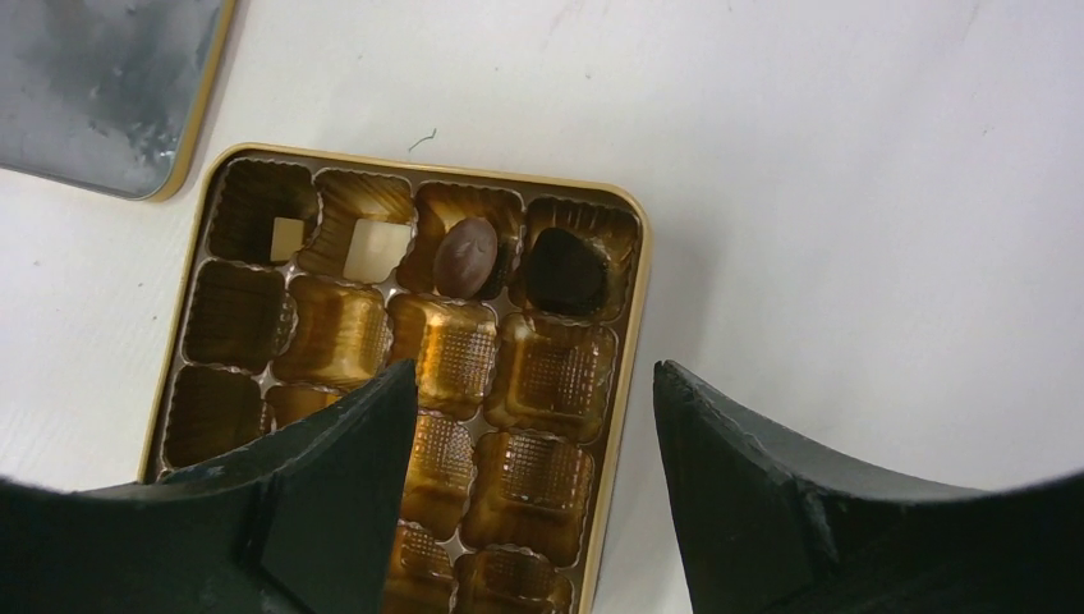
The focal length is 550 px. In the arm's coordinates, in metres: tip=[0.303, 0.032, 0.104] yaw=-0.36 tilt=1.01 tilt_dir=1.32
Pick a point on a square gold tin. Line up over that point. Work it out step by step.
Square gold tin: at (552, 374)
Spot straight below the gripper: (571, 371)
Gap right in the picture ≈ -0.008 m
Gap up in the picture ≈ -0.001 m
Picture right, in the arm's axes = (cos(yaw), sin(yaw)) = (cos(-0.36), sin(-0.36)) = (0.936, -0.352)
Picture up, in the arm's axes = (-sin(yaw), cos(yaw)) = (0.352, 0.936)
Move = gap right × picture right + gap up × picture up = -0.008 × (0.936, -0.352) + (-0.001) × (0.352, 0.936) = (-0.008, 0.002) m
Target = tip + move = (0.303, 0.032) + (-0.008, 0.002) = (0.295, 0.034) m
Length of the move = √((-0.008)² + 0.002²) = 0.008 m
Lined up before moving (within 0.02 m)? 0.008 < 0.02, so yes
